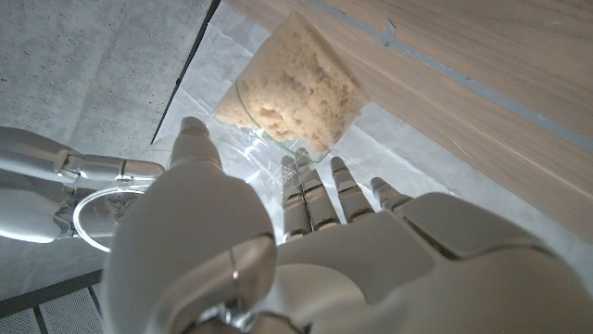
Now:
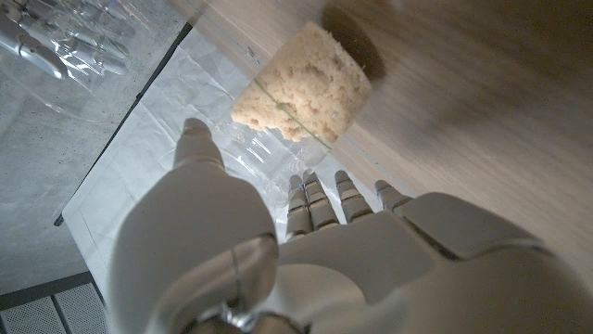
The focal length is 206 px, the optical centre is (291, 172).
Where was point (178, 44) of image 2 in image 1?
[208, 21]
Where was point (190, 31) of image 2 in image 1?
[218, 5]
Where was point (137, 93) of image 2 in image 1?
[176, 79]
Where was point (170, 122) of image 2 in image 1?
[209, 101]
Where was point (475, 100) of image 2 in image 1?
out of view
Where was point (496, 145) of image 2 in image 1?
out of view
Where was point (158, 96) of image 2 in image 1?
[196, 78]
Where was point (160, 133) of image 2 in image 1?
[201, 113]
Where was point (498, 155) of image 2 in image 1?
out of view
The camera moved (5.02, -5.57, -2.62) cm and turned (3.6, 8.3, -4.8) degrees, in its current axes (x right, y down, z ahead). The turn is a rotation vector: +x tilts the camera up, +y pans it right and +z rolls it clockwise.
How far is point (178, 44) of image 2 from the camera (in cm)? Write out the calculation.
In image 1: (208, 21)
Lens distortion: small, but non-square pixels can throw off triangulation
Depth ~ 80.6 cm
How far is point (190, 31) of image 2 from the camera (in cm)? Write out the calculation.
In image 1: (218, 5)
Lens distortion: small, but non-square pixels can throw off triangulation
Depth ~ 79.7 cm
